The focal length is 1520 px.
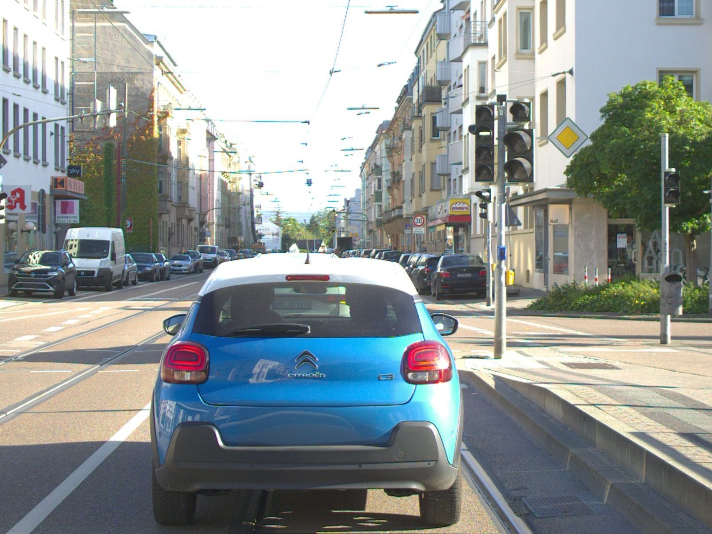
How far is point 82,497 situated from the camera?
9190 mm

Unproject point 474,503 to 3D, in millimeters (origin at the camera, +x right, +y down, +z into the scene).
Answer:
(725, 1433, 9321)

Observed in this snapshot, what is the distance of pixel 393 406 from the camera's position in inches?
305

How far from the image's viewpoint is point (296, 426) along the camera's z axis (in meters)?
7.76

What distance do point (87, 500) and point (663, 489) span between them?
3.41m

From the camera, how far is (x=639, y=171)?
121 ft

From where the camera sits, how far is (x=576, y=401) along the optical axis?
1205cm

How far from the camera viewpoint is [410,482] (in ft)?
25.1

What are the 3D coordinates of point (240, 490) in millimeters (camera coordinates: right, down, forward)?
(-578, 1111, 7633)

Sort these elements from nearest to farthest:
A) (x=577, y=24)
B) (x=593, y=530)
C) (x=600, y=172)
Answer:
1. (x=593, y=530)
2. (x=600, y=172)
3. (x=577, y=24)

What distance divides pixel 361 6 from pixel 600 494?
38.6 metres

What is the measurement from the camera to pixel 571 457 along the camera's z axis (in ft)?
35.9

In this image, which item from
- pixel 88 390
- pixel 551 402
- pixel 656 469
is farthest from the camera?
pixel 88 390

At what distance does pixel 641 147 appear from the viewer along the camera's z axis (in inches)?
1446

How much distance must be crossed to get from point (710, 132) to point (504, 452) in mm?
26775

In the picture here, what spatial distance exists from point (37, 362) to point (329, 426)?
13.3 metres

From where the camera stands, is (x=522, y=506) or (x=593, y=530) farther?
(x=522, y=506)

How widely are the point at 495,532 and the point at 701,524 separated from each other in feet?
3.74

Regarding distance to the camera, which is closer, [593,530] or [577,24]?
[593,530]

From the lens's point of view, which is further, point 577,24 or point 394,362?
point 577,24

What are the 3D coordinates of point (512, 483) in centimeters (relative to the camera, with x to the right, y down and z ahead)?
(103, 142, 1007)

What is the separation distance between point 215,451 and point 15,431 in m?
5.49

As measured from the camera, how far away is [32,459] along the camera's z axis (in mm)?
10996
